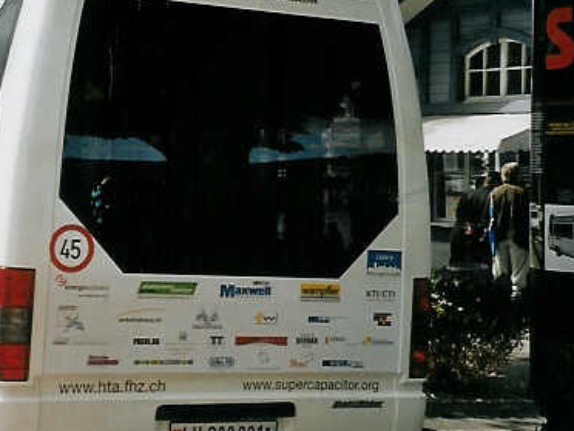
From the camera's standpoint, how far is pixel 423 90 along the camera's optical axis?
27.5 metres

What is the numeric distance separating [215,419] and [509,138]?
58.0ft

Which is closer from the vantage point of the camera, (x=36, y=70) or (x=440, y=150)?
(x=36, y=70)

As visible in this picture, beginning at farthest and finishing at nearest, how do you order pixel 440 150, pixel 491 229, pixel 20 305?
pixel 440 150, pixel 491 229, pixel 20 305

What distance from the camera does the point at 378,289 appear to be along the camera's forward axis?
6571 mm

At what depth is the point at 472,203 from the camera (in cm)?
1640

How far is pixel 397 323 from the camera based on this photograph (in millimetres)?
6638

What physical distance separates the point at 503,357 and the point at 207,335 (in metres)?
4.53

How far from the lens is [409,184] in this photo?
6.69 meters

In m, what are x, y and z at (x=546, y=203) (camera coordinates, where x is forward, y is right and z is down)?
(8.56, 1.55, -0.08)

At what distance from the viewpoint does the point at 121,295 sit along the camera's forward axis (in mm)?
5968

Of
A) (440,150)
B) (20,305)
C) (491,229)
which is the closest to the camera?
(20,305)

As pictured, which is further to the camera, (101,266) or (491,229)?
(491,229)

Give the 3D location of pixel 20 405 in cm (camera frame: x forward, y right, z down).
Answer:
(576, -108, 77)

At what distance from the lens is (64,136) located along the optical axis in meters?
5.85

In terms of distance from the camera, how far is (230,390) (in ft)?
20.4

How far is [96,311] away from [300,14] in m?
1.67

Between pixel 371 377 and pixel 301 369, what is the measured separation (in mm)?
363

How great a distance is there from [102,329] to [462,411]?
12.8ft

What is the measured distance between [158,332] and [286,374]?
661 mm

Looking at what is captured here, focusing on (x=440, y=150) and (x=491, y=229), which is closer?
(x=491, y=229)

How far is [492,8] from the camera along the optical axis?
25.7 m

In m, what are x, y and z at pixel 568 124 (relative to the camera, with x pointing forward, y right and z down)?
(8.43, 1.66, -0.54)
